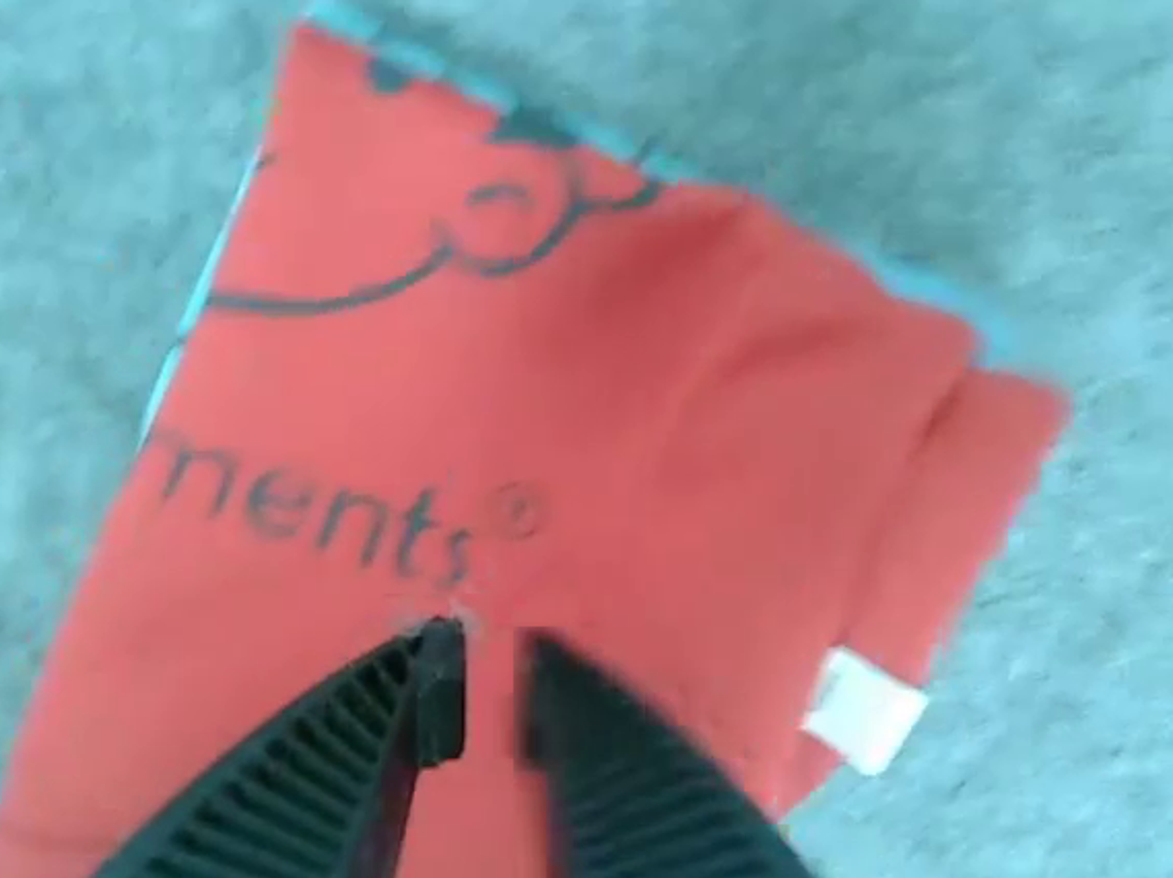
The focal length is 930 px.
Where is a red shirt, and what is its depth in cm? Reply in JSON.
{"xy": [640, 411], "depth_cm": 18.9}
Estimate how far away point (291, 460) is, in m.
0.179
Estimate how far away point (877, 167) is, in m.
0.208
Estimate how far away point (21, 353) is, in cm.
19.1
